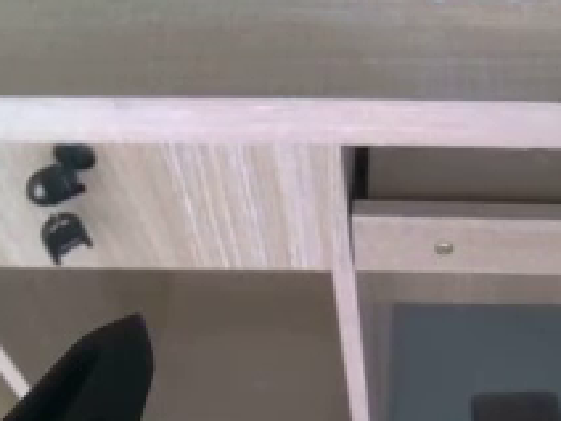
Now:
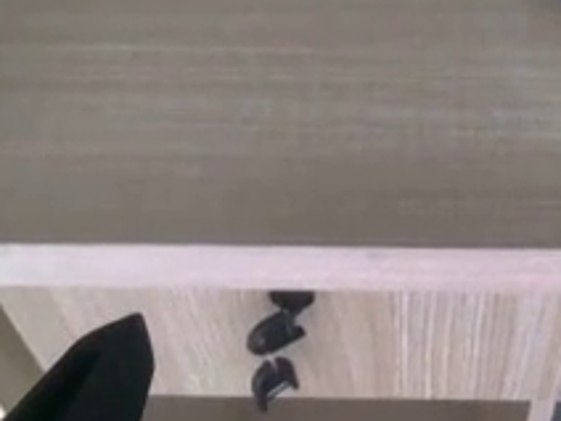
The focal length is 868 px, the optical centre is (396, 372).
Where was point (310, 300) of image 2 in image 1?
[92, 159]
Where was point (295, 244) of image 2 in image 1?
[53, 96]
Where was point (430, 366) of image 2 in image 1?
[218, 232]
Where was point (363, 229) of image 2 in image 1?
[112, 82]
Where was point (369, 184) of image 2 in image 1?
[126, 48]
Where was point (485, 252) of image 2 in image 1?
[215, 100]
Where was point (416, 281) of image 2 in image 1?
[162, 130]
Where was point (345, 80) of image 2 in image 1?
out of view
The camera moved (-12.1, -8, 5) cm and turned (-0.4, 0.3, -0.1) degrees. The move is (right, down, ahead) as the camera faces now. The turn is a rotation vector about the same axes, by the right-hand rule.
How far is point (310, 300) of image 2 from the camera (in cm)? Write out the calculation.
Match in image 1: (92, 159)
Lens distortion: small
Without the rotation = (92, 159) rotated by (0.4, -0.3, 0.1) degrees = (87, 152)
Shift in x = 87 - 310 = -223 px
Pixels from centre = 87 - 396 = -309 px
Depth = (focal length * move right - pixels from centre * move ahead) / shift = (868 * (-12.1) - (-309) * 5) / (-223) = (-10502.8 - (-1545)) / (-223) = -8957.8 / (-223) = 40.2 cm
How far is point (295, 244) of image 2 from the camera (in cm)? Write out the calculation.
Match in image 1: (53, 96)
Lens distortion: small
Without the rotation = (53, 96) rotated by (0.4, -0.3, 0.1) degrees = (47, 88)
Shift in x = 47 - 295 = -248 px
Pixels from centre = 47 - 396 = -349 px
Depth = (focal length * move right - pixels from centre * move ahead) / shift = (868 * (-12.1) - (-349) * 5) / (-248) = (-10502.8 - (-1745)) / (-248) = -8757.8 / (-248) = 35.3 cm
